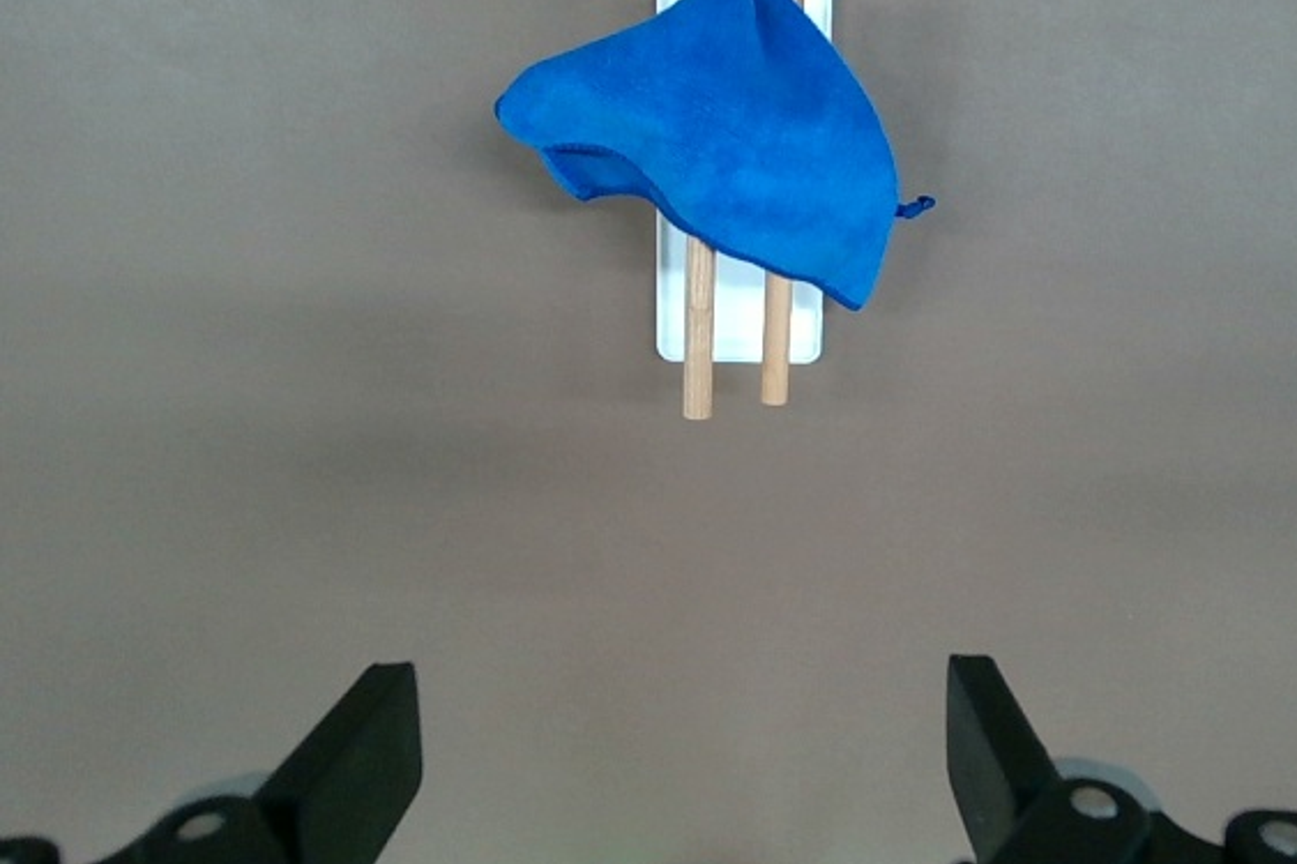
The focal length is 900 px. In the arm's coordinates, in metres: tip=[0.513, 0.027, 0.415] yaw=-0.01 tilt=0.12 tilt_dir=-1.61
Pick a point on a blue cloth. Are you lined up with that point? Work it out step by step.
Blue cloth: at (719, 109)
Going straight down, the gripper lands at: (729, 306)
Offset right in the image: about 0.000 m
Offset up in the image: about 0.114 m
Image right, in the arm's axes = (cos(yaw), sin(yaw)) = (cos(-0.01), sin(-0.01)) = (1.000, -0.010)
Image up, in the arm's axes = (-sin(yaw), cos(yaw)) = (0.010, 1.000)
Move = offset right * image right + offset up * image up = 0.000 * (1.000, -0.010) + 0.114 * (0.010, 1.000) = (0.001, 0.114) m
Goal = tip + move = (0.513, 0.027) + (0.001, 0.114) = (0.514, 0.141) m
Distance to move = sqrt(0.001^2 + 0.114^2) = 0.114 m
Lined up (within 0.02 m)? 0.114 >= 0.02, so no
